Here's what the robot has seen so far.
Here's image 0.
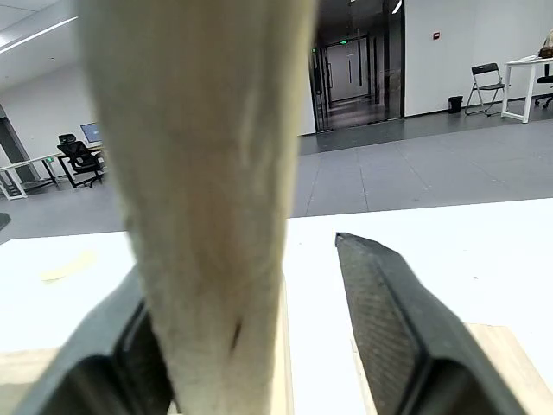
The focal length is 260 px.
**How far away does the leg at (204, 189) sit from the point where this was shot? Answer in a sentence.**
I'd estimate 0.046 m.

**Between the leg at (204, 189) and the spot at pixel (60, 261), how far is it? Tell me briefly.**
About 0.517 m apart.

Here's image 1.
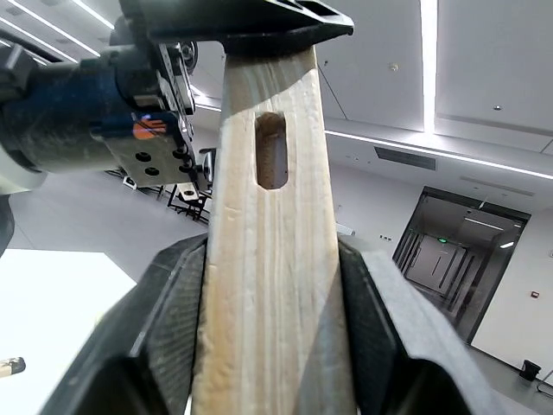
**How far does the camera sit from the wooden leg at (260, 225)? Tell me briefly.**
Maybe 0.085 m.

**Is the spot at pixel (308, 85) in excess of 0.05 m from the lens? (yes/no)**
yes

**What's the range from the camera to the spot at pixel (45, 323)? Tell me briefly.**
Approximately 0.469 m.

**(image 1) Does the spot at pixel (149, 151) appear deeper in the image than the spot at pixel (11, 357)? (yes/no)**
no

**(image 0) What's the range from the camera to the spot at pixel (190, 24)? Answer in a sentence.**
It's about 0.037 m away.

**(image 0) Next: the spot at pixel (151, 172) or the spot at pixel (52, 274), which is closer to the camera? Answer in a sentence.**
It's the spot at pixel (151, 172).

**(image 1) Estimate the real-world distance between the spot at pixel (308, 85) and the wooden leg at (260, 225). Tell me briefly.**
Around 0.062 m.

